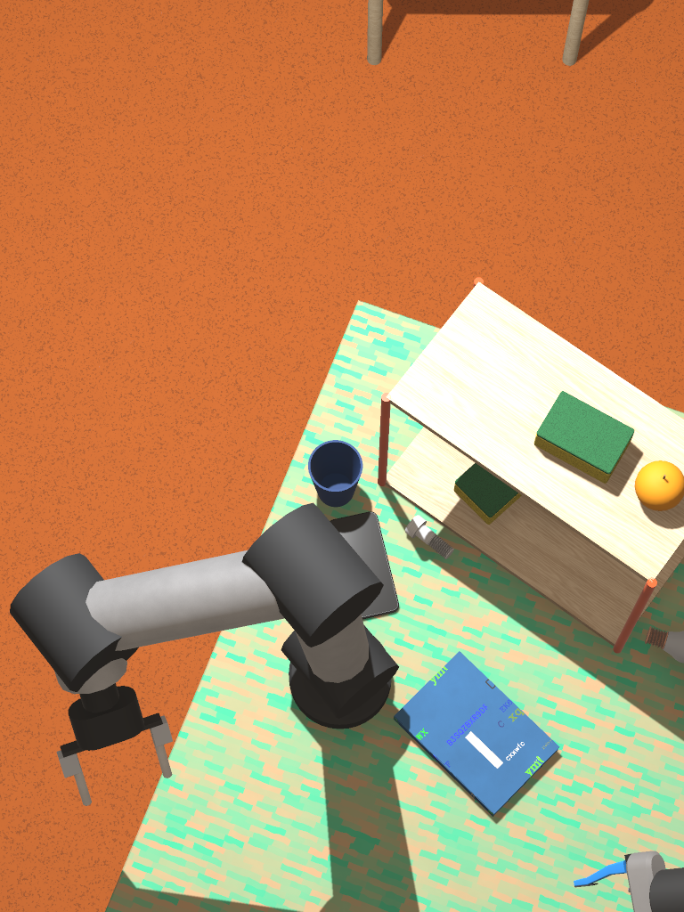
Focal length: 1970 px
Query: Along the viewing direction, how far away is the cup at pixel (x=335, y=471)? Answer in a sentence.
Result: The cup at pixel (x=335, y=471) sits about 2.77 meters away.
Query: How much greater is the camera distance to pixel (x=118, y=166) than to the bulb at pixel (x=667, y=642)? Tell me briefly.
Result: Estimated 1.09 meters.
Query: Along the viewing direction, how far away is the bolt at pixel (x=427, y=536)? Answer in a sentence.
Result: I'd estimate 2.72 meters.
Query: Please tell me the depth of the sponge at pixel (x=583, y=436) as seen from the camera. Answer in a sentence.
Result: The camera is 2.40 meters from the sponge at pixel (x=583, y=436).
